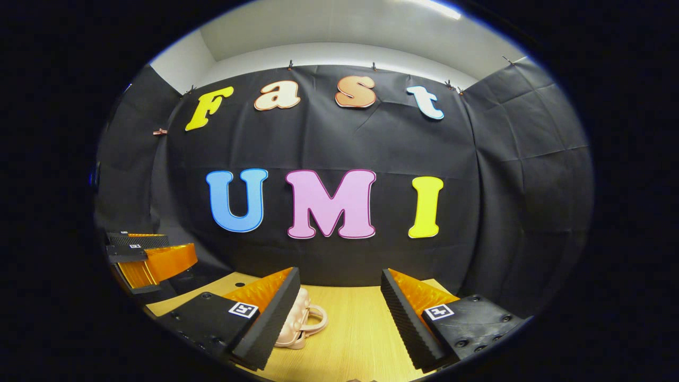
Query: Between the point at column 444, row 279 and the point at column 310, row 323, what's closest to the camera?
Result: point at column 310, row 323
Query: Depth reading at the point at column 389, row 235, in mm?
Result: 678
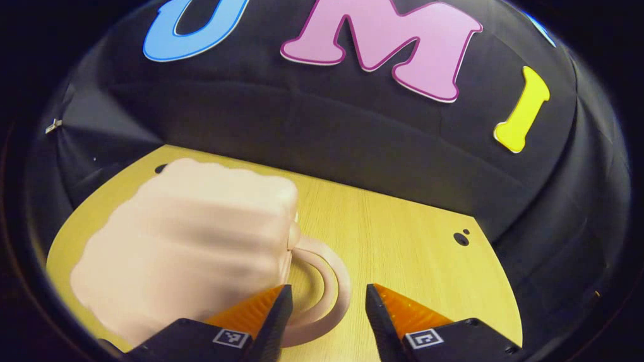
Query: Between the worktop located at column 406, row 249 and the point at column 367, row 49, what's closest to the camera?
Result: point at column 367, row 49
Query: Depth reading at the point at column 468, row 219, in mm?
Result: 501
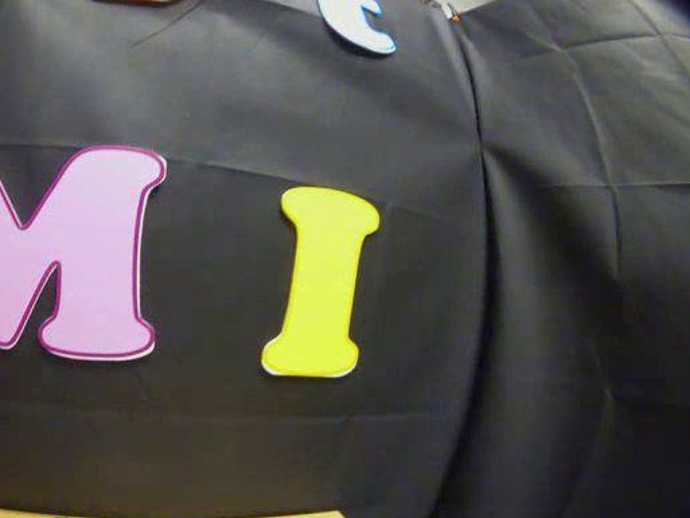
Query: Between the point at column 197, row 144 and the point at column 388, row 84, what's closest to the camera?
Result: point at column 197, row 144
Query: Depth reading at the point at column 484, row 240, in mm?
Result: 844
